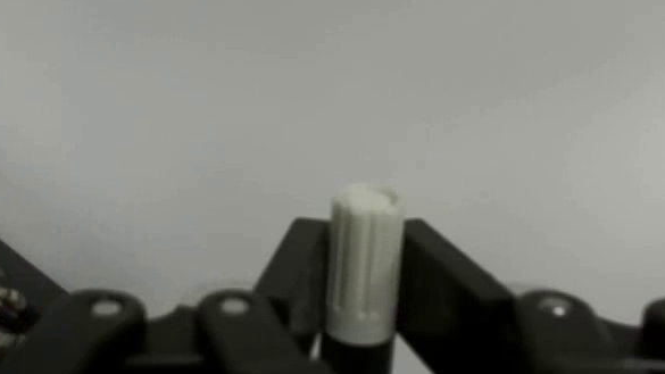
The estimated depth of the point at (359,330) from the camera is 16.6 centimeters.
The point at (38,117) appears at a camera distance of 24.3 centimeters.
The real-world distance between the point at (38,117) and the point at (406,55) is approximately 11.6 centimeters.
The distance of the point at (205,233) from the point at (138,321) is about 15.1 centimeters.
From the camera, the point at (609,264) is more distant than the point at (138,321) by 19.4 centimeters.
